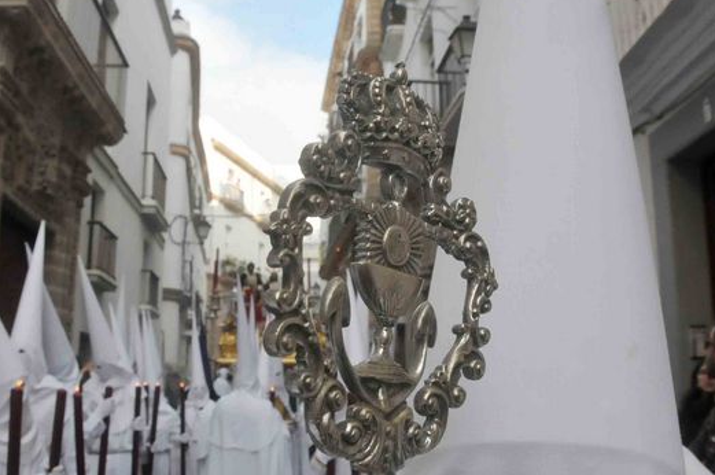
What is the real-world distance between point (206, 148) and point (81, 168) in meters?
29.5

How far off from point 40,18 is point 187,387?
428cm

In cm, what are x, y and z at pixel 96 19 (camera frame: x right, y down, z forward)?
(-360, -300, 1050)

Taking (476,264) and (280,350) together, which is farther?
(476,264)

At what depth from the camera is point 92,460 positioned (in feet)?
17.8

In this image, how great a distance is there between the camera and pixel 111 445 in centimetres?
604

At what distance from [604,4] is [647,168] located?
479cm

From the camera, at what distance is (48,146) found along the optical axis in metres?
8.94

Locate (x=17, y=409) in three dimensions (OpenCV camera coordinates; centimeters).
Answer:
(-142, 72, 311)

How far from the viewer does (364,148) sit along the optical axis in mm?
1218

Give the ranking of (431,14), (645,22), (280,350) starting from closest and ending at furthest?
(280,350)
(645,22)
(431,14)

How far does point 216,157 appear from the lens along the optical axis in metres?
40.3

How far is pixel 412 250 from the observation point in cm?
124

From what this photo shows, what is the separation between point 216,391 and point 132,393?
1989mm

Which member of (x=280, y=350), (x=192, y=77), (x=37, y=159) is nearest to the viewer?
(x=280, y=350)

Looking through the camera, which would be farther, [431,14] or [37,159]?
[431,14]

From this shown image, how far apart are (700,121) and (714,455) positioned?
3402mm

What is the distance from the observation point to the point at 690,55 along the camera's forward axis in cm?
539

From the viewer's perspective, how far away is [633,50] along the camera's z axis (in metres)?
5.50

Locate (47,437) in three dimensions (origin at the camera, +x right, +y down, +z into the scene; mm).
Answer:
(-1835, 1182, 4432)

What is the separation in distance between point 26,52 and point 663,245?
6.40 metres

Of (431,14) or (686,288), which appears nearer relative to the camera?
(686,288)

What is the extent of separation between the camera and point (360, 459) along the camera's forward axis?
1127mm
